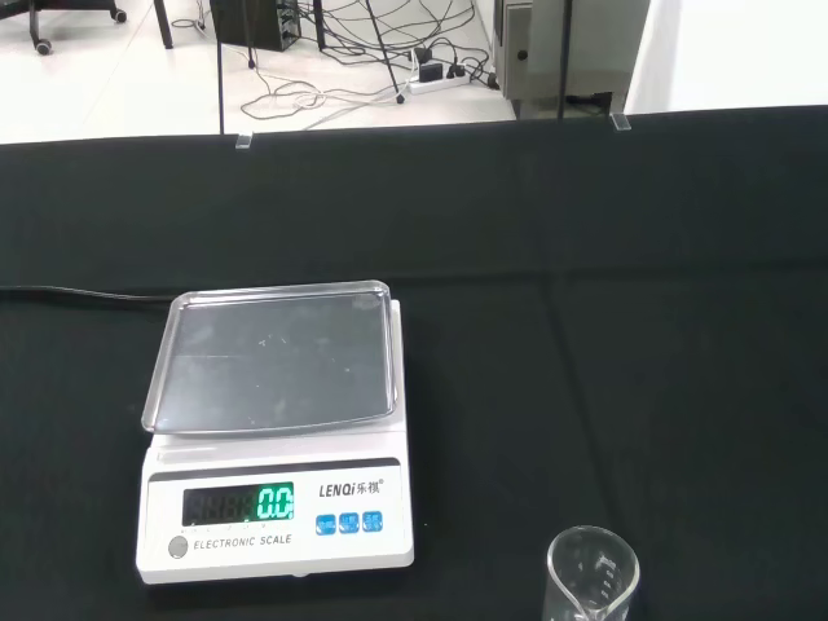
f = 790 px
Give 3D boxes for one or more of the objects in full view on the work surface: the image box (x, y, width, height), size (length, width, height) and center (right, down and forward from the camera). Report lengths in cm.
- white electronic scale: [136, 281, 278, 302], [23.3, 18.9, 7.1], [-10.0, 8.7, 61.2] cm

